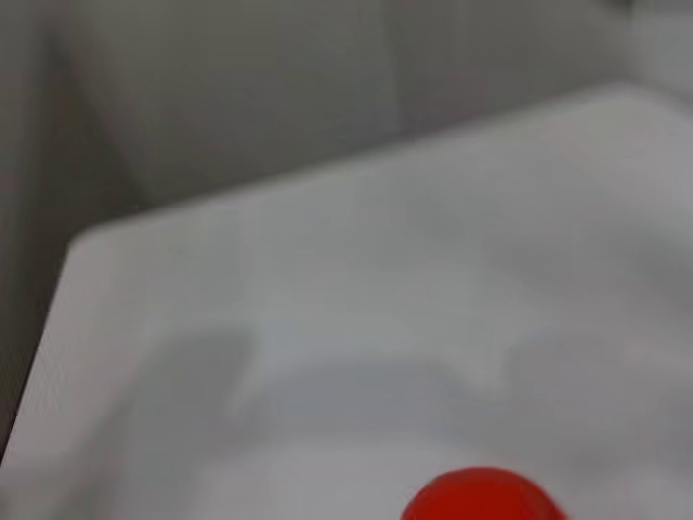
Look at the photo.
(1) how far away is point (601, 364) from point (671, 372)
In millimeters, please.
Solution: I'd say 34 mm.
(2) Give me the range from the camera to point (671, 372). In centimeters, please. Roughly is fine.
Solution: Roughly 34 cm from the viewpoint.
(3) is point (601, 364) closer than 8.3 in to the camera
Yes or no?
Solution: No.
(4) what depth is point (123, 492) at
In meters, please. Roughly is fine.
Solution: 0.36 m.
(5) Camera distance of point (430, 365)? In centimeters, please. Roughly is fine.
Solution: Point (430, 365) sits about 39 cm away.
